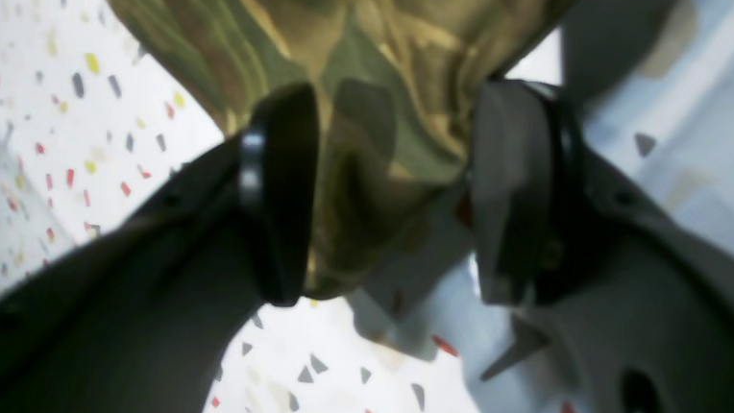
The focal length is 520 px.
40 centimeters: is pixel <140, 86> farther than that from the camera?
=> nope
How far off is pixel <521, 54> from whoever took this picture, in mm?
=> It's 94 millimeters away.
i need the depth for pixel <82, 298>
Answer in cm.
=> The camera is 7 centimeters from pixel <82, 298>.
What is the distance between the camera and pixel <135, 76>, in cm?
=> The camera is 22 centimeters from pixel <135, 76>.
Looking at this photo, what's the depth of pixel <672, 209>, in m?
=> 0.09 meters, roughly.
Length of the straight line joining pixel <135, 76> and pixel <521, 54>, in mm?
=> Estimated: 175 millimeters.
